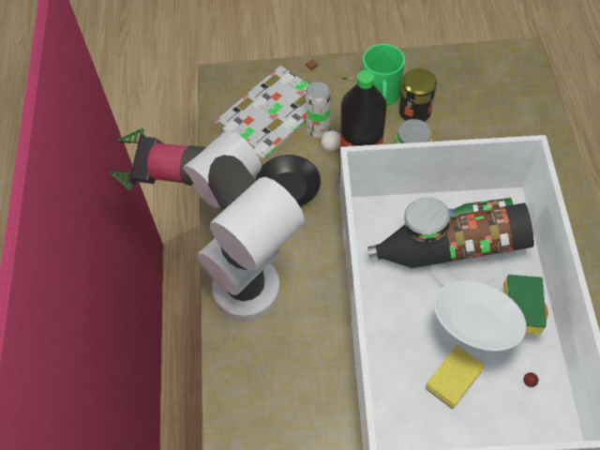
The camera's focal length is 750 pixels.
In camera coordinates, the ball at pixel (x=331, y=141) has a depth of 5.3 ft.
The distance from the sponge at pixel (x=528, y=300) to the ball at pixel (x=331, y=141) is 1.8 ft.
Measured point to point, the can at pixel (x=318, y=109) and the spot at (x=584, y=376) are 2.4 ft apart.
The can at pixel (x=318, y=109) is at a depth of 5.2 ft.
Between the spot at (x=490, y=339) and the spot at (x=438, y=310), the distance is 0.3 ft.
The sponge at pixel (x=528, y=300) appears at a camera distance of 4.4 ft.
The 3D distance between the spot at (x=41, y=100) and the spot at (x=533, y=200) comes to 3.2 ft.
